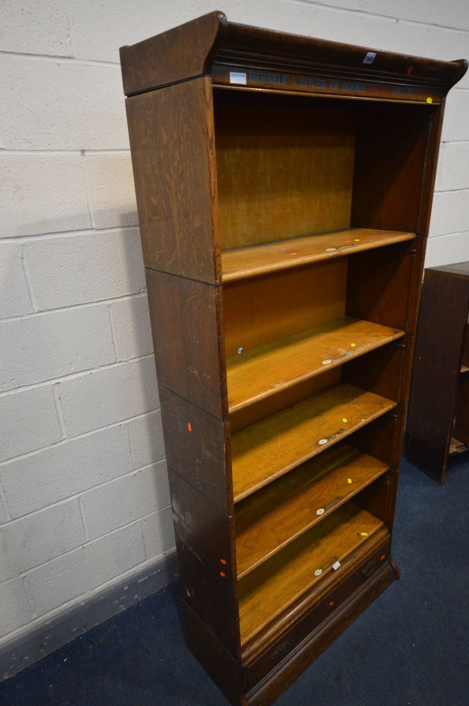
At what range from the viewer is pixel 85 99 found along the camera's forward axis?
3.90ft

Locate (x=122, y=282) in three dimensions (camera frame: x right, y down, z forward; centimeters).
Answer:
(-35, -22, 139)

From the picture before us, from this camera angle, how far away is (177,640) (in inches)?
65.1

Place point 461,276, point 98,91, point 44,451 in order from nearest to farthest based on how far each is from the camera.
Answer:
point 98,91 < point 44,451 < point 461,276

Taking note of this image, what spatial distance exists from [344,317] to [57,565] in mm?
1389

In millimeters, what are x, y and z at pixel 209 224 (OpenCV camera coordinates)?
(-52, -263, 907)

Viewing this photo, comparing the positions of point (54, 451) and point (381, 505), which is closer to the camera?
point (54, 451)

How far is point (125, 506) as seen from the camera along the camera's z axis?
5.45 feet

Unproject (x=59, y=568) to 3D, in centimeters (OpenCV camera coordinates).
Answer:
(-62, 77, 158)

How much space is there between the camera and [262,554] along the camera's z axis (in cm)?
138

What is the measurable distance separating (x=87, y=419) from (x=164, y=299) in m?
0.57

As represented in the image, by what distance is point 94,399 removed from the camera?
1460 millimetres

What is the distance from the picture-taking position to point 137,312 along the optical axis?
1.45m

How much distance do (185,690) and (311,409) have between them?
104 centimetres

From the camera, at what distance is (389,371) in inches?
63.3

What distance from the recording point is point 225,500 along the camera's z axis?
1.15 m

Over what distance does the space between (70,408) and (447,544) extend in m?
1.73

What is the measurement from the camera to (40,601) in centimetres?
158

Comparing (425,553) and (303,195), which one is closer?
(303,195)

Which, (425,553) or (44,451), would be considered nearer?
(44,451)

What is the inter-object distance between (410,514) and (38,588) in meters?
1.66

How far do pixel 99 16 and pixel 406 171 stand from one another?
3.18ft

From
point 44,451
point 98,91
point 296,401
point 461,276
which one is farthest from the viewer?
point 461,276
